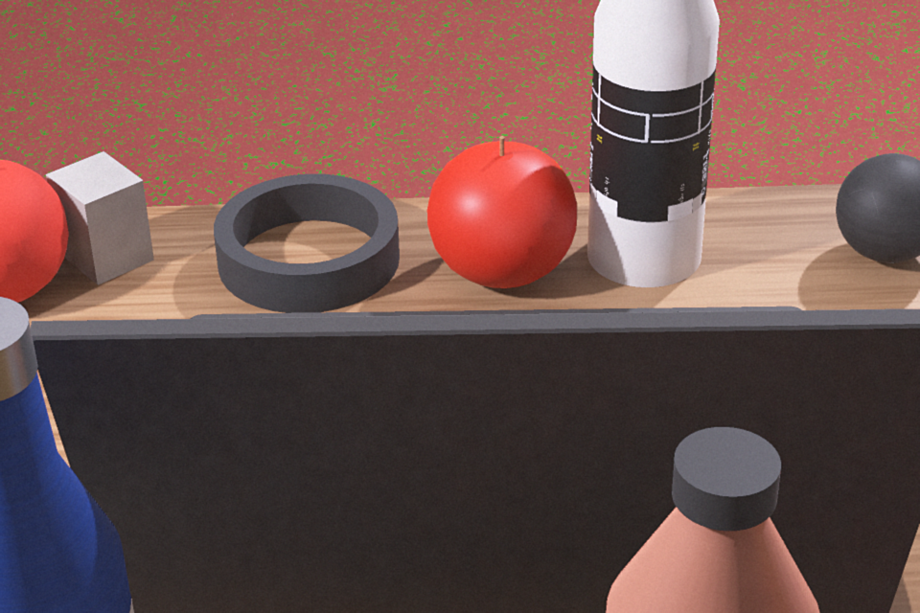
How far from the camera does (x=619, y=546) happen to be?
2.223 feet

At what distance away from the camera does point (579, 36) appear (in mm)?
2694

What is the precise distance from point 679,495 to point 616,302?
1.348ft

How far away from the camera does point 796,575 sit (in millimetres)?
530

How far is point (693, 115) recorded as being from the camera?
87.0cm

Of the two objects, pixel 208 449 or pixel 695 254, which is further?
pixel 695 254

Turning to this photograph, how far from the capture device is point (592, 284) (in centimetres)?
92.6

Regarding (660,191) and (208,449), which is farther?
(660,191)

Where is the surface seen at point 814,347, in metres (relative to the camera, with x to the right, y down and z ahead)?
(0.115, 0.013, 0.582)

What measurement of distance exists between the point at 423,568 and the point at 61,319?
0.304 metres

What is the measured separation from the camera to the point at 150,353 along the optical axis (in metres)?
0.583

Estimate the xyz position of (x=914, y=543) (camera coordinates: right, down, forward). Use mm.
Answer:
(195, 101, 767)

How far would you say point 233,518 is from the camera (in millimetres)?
661

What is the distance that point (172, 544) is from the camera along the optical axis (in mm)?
675

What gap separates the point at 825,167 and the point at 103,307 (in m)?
1.621

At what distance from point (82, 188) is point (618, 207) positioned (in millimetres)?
273
